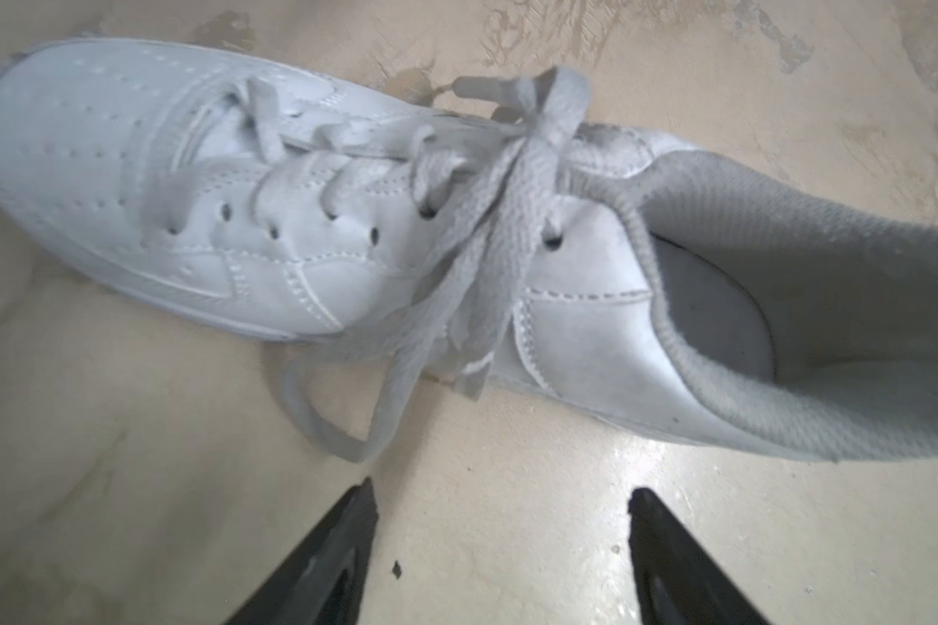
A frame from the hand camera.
Quick one: lateral offset from the jaws to the shoe at (591, 264)? (Unit: mm) Just the number. Positive means left. Answer: -18
please estimate depth for the shoe at (591, 264)
(Unit: mm) Just the number. Answer: 73
